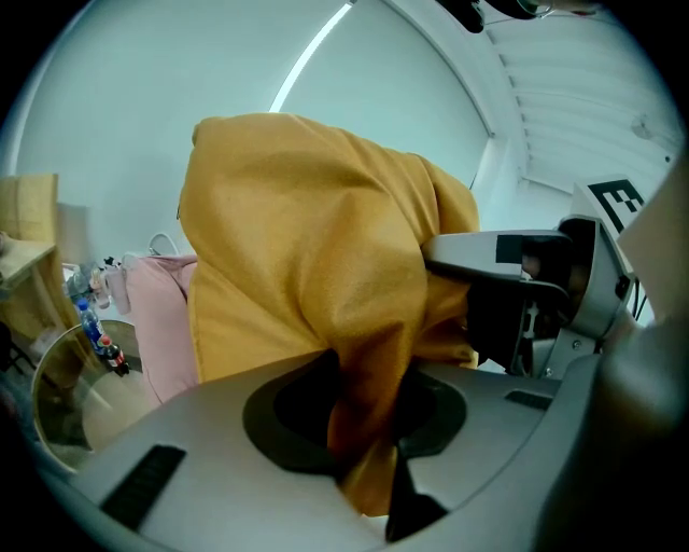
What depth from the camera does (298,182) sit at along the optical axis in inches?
3.73

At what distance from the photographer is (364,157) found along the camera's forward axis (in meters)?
0.107

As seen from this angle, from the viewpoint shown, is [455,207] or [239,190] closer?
[239,190]

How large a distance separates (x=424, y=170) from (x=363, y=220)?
0.086 m

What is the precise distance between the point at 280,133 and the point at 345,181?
0.064 meters

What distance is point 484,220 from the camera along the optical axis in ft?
4.316

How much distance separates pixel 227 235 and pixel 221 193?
1.23 inches

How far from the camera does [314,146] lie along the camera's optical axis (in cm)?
9.4

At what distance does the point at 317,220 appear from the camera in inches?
3.69

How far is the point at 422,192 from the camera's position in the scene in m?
0.117

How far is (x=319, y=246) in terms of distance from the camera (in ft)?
0.302

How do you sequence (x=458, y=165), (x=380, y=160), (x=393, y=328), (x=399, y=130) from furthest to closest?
(x=458, y=165) > (x=399, y=130) > (x=380, y=160) > (x=393, y=328)

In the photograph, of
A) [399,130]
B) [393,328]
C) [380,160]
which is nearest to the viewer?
[393,328]

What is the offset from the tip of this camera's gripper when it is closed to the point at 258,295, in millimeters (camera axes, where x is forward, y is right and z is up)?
(-21, -60, 40)

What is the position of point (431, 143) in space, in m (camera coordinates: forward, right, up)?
(0.863, 0.577, 0.881)

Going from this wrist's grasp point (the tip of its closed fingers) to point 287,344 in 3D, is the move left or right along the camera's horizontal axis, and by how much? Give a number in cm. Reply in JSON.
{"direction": "left", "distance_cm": 4.2}

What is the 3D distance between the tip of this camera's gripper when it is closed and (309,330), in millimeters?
40

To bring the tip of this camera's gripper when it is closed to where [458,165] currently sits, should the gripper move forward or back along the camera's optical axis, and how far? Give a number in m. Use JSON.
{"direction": "forward", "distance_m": 0.964}

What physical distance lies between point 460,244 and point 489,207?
190.0 centimetres

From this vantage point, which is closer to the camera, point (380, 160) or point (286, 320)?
point (286, 320)

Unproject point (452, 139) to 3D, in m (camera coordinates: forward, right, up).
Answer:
(0.913, 0.822, 1.035)

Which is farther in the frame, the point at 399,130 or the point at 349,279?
the point at 399,130

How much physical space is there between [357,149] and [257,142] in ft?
0.242

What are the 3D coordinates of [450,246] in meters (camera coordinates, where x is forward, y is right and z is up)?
(0.102, 0.073, 0.019)

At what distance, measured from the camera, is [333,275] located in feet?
0.282

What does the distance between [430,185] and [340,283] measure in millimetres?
112

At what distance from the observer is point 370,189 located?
0.099 meters
